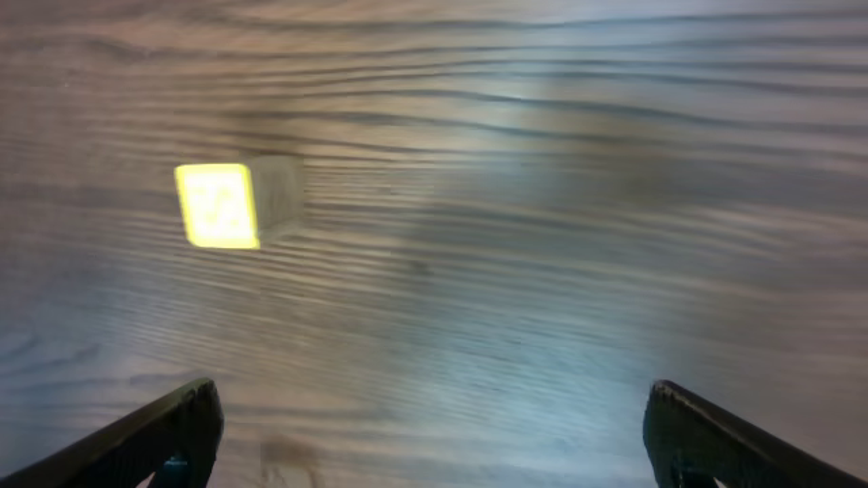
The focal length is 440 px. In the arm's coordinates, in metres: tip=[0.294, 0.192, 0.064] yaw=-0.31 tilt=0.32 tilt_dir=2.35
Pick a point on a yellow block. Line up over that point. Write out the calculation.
Yellow block: at (214, 185)
Spot straight below the gripper: (487, 284)
Error right in the image: about -0.091 m
Error up in the image: about 0.037 m
Image right, in the arm's axes = (cos(yaw), sin(yaw)) = (cos(-0.31), sin(-0.31)) = (0.952, -0.305)
Image up, in the arm's axes = (-sin(yaw), cos(yaw)) = (0.305, 0.952)
Move = error right * image right + error up * image up = -0.091 * (0.952, -0.305) + 0.037 * (0.305, 0.952) = (-0.075, 0.063) m
New position = tip + move = (0.294, 0.192) + (-0.075, 0.063) = (0.219, 0.255) m
Distance to move = sqrt((-0.075)^2 + 0.063^2) = 0.098 m
Lined up already (within 0.02 m)? 0.098 >= 0.02, so no
